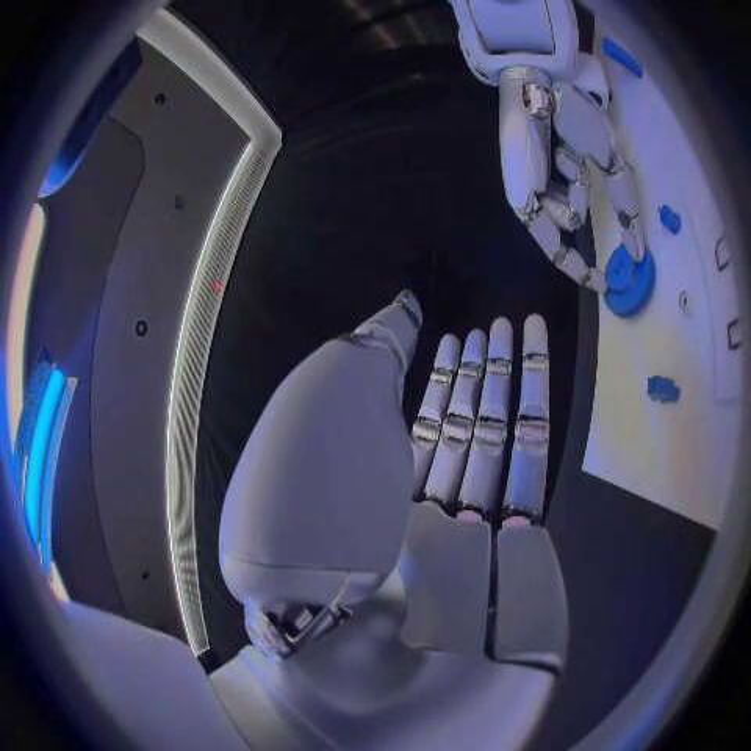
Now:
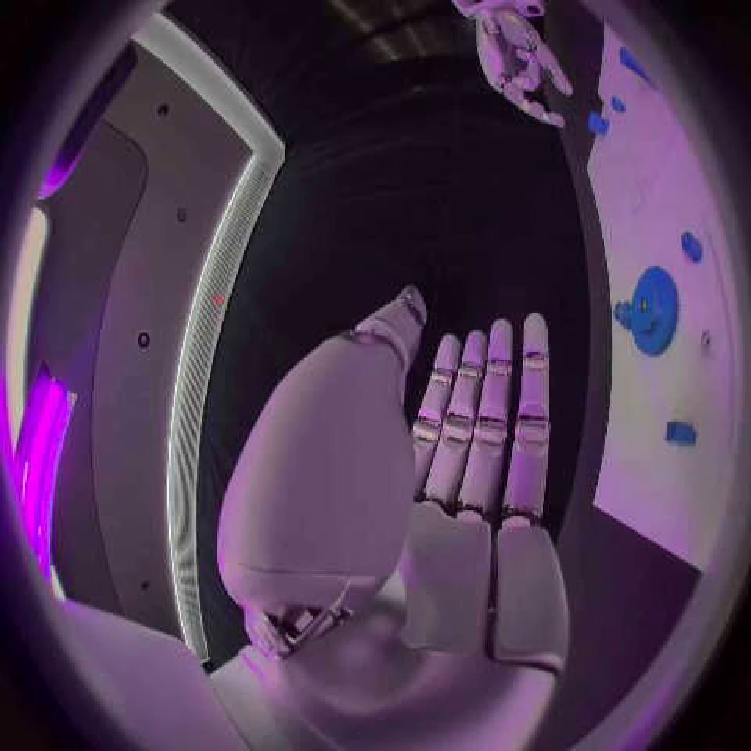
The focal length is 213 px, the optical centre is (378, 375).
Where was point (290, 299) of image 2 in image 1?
[288, 284]
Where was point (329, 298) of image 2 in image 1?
[327, 281]
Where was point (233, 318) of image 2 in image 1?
[231, 304]
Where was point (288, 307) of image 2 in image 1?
[286, 291]
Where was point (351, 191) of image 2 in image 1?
[349, 177]
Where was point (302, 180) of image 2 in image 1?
[300, 167]
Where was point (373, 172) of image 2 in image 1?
[371, 159]
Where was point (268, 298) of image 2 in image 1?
[266, 283]
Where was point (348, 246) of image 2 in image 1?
[345, 231]
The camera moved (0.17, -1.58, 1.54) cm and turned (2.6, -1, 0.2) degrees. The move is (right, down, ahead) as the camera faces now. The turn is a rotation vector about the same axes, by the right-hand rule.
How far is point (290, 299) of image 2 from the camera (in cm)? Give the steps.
In image 1: (288, 284)
Lens distortion: too large to triangulate
Estimated depth ≈ 80.3 cm
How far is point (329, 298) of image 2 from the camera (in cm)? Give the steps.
In image 1: (327, 281)
Lens distortion: too large to triangulate
Estimated depth ≈ 70.5 cm
